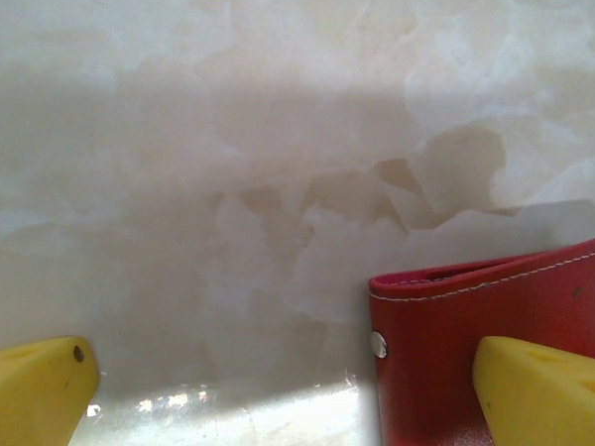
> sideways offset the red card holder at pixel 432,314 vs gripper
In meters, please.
right 0.036
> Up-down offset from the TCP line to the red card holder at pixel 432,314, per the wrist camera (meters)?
up 0.010
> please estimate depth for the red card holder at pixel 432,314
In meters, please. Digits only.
0.091
